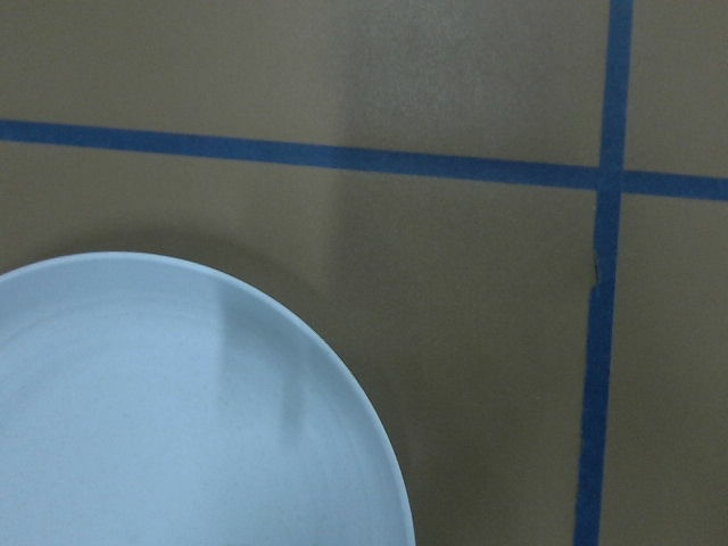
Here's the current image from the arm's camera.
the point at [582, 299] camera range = 22 cm
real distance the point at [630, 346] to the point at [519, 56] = 13 cm
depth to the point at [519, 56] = 23 cm
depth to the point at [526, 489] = 21 cm
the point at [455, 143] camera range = 23 cm
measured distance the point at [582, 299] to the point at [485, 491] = 9 cm
